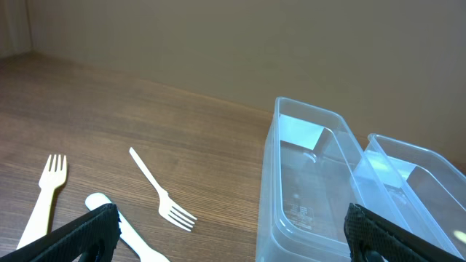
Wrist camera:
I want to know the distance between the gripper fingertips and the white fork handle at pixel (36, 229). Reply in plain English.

Something like 0.243 m.

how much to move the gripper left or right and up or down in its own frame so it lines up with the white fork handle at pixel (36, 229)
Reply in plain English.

Go 0.193 m to the left and 0.115 m down.

